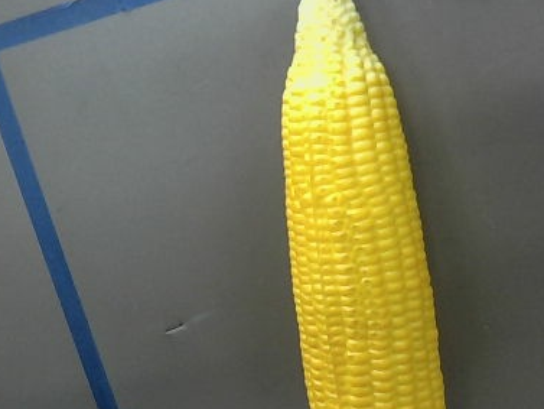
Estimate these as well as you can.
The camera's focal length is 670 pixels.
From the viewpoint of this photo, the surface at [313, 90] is 221 millimeters away.
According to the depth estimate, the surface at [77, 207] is 289 millimeters from the camera.
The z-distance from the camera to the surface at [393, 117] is 227 millimeters.
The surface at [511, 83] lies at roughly 241 millimeters from the camera.
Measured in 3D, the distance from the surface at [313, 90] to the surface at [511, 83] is 76 millimeters.
